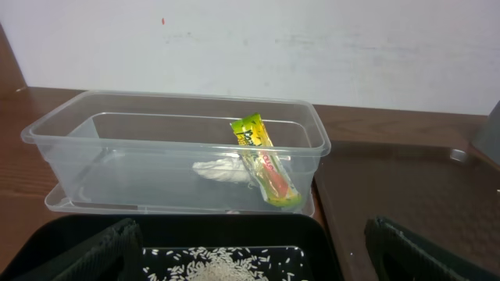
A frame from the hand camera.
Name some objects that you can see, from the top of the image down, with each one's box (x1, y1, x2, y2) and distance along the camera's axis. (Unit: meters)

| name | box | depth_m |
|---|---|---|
| clear plastic container | [21, 91, 330, 212] | 0.255 |
| yellow snack packet | [230, 113, 301, 207] | 0.284 |
| dark brown tray | [316, 143, 500, 280] | 0.357 |
| white crumpled plastic bag | [192, 158, 252, 183] | 0.267 |
| black tray | [0, 215, 343, 281] | 0.274 |

